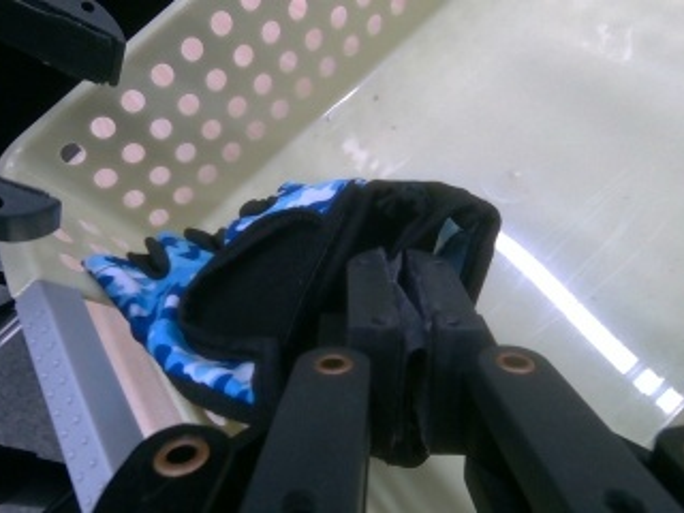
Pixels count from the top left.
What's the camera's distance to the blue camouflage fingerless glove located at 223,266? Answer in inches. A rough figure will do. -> 5 in
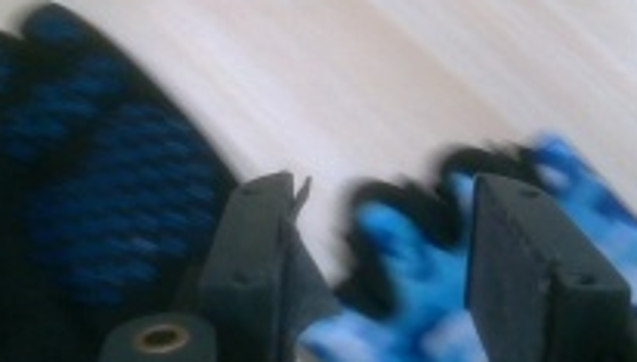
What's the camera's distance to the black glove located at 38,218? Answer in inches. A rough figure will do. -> 7 in
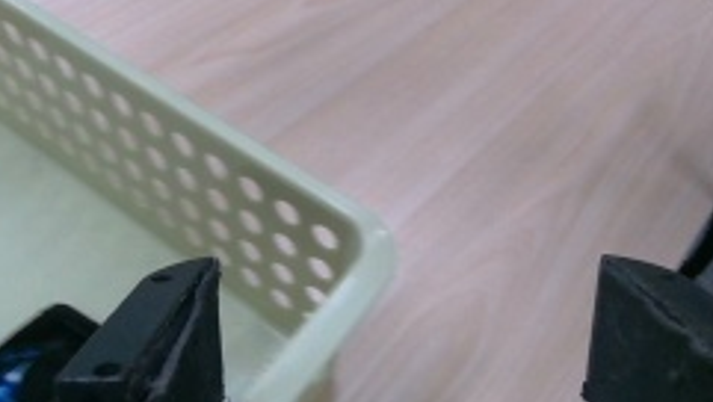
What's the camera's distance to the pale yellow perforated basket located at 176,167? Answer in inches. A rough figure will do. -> 9 in
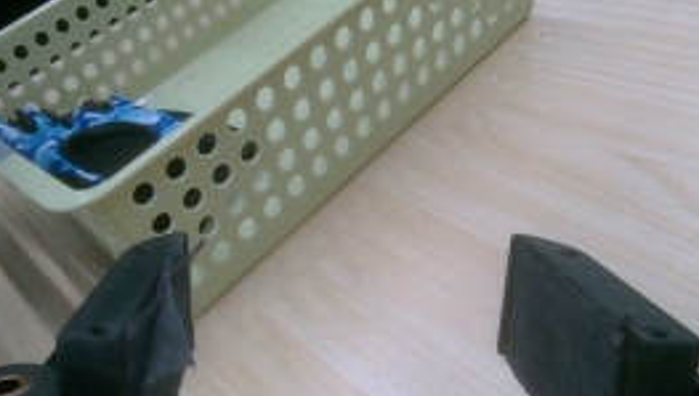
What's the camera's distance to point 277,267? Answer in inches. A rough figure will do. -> 10 in
